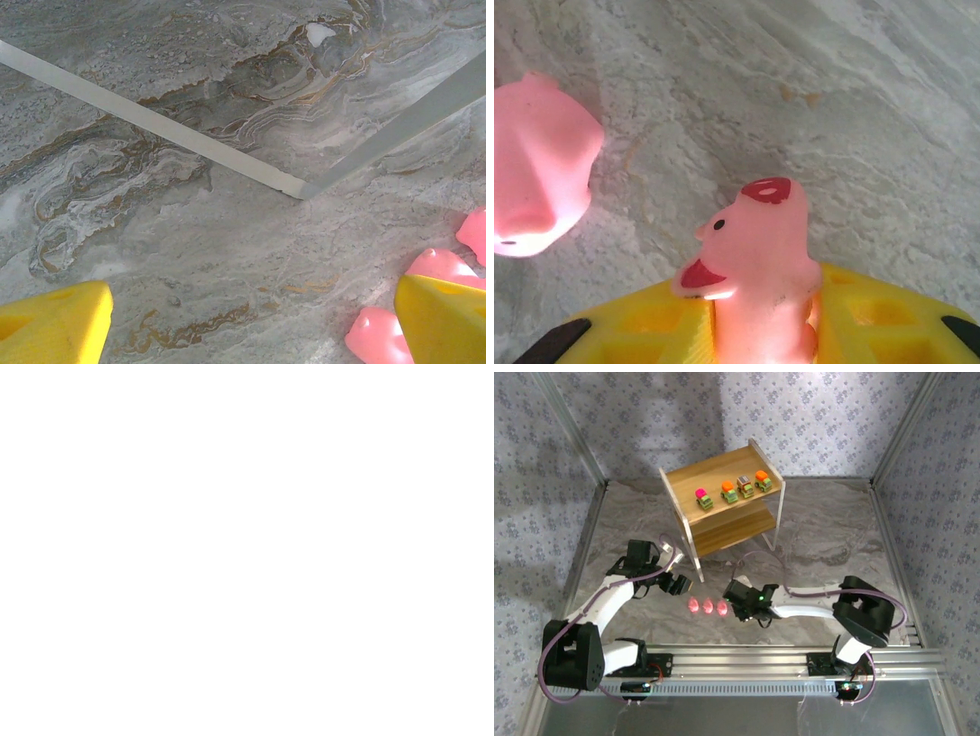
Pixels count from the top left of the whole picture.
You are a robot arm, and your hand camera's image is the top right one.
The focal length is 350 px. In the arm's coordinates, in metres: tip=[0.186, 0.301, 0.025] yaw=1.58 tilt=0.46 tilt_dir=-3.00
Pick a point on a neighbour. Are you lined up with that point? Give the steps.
Neighbour: at (532, 170)
Where the gripper would land: (766, 281)
Offset right in the picture ≈ -0.054 m
Offset up in the picture ≈ 0.030 m
Picture right, in the arm's axes = (cos(yaw), sin(yaw)) = (cos(1.58), sin(1.58)) = (-0.009, 1.000)
Picture up, in the arm's axes = (-sin(yaw), cos(yaw)) = (-1.000, -0.009)
Move = offset right * picture right + offset up * picture up = -0.054 * (-0.009, 1.000) + 0.030 * (-1.000, -0.009) = (-0.030, -0.054) m
Target = tip + move = (0.186, 0.301) + (-0.030, -0.054) = (0.156, 0.247) m
Length of the move = sqrt((-0.030)^2 + (-0.054)^2) = 0.062 m
Lined up (within 0.02 m)? 0.062 >= 0.02, so no
